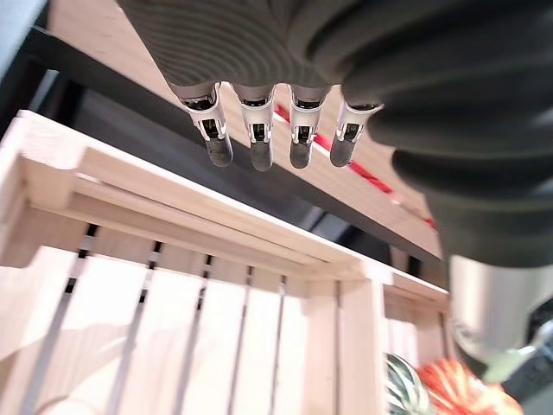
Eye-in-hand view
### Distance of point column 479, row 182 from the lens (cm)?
The camera is 6.2 cm from point column 479, row 182.

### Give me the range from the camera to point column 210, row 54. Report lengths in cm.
The depth is 7.3 cm.

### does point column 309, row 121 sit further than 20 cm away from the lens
Nope.

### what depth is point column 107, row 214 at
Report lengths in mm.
333 mm, roughly.

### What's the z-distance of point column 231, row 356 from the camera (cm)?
40.9 cm or so.

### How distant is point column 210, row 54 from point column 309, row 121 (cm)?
About 7.9 cm, straight-line.

